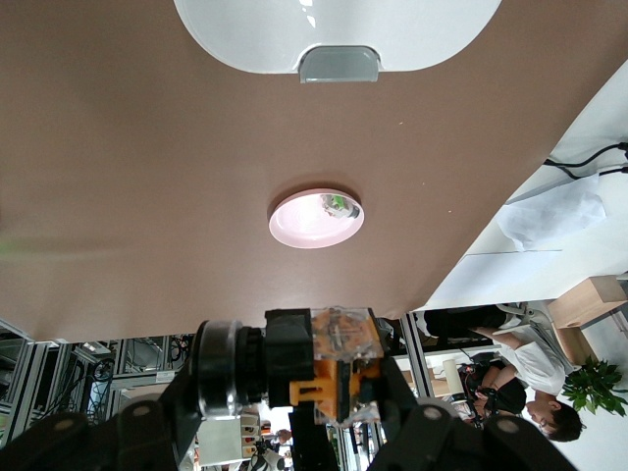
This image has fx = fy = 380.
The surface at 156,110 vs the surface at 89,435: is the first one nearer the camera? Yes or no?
no
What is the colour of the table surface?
Brown
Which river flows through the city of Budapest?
The Danube flows through Budapest.
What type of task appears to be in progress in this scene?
Robotic tabletop object manipulation
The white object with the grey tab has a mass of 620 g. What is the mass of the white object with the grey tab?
The white object with the grey tab has a mass of 620 g.
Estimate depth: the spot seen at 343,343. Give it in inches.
5.2
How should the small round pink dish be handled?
Grip its rim gently
